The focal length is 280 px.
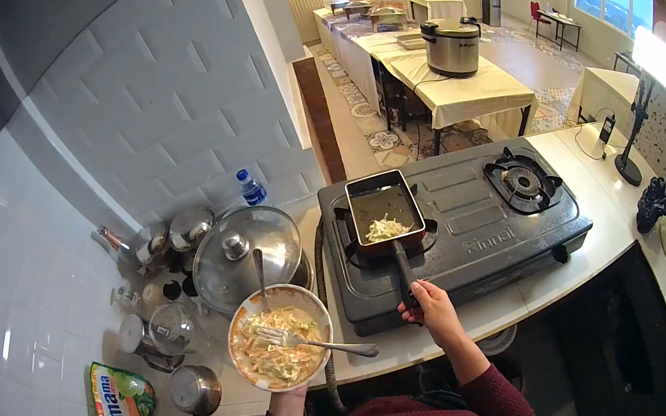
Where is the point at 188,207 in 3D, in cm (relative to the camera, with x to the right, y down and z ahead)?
(-45.8, -1.0, 78.8)

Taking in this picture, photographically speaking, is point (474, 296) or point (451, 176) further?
point (451, 176)

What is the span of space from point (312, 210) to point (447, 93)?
1.222 m

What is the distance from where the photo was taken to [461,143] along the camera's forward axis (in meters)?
2.194

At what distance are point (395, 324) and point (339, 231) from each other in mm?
248

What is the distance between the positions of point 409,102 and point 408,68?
1.884ft

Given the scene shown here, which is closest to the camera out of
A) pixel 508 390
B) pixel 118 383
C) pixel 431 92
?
pixel 508 390

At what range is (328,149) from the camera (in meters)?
1.776

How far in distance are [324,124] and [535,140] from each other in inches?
47.27

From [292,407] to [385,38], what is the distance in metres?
2.780

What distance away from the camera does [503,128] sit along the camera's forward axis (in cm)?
199.6

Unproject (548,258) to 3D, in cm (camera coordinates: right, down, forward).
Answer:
(54.7, 11.1, 52.9)

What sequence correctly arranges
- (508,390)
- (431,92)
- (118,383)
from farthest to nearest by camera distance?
1. (431,92)
2. (118,383)
3. (508,390)

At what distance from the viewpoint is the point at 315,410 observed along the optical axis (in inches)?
21.15

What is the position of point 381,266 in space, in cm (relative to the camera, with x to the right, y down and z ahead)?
(10.3, 12.3, 57.1)

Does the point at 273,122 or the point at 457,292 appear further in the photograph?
the point at 273,122

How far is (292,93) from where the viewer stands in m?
1.018

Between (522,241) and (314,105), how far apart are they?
133.6 centimetres

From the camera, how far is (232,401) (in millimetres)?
541

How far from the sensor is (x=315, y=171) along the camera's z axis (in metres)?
0.848

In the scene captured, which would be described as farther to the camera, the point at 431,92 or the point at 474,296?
the point at 431,92

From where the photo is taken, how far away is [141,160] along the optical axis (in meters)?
0.646

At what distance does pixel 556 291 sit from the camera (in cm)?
52.7
